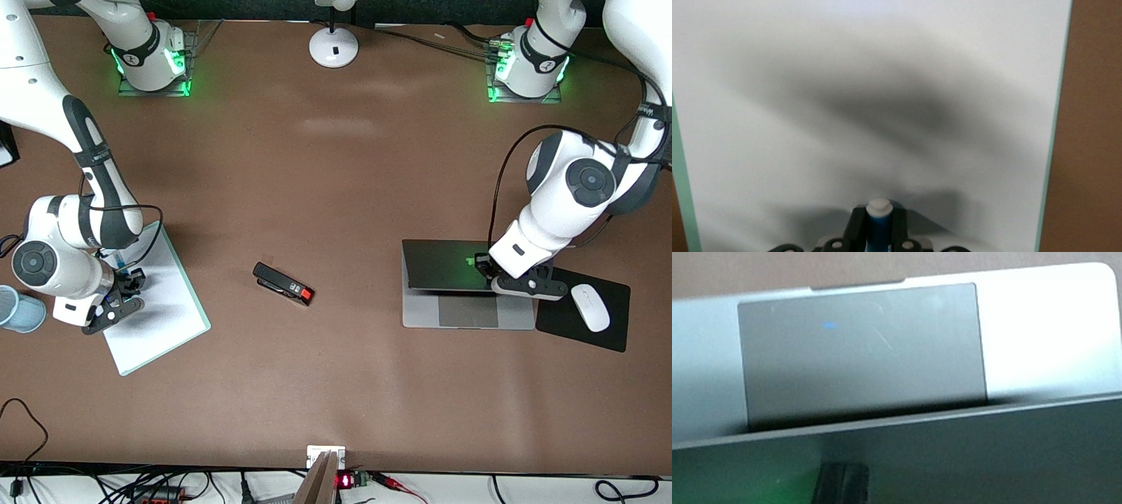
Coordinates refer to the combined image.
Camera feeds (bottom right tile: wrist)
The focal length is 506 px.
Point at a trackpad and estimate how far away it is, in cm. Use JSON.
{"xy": [858, 353], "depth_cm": 28.6}
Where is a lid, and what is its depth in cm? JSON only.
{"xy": [1081, 495], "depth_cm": 18.2}
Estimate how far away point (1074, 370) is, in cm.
29.7
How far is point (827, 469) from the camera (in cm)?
15.6
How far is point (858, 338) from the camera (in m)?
0.286
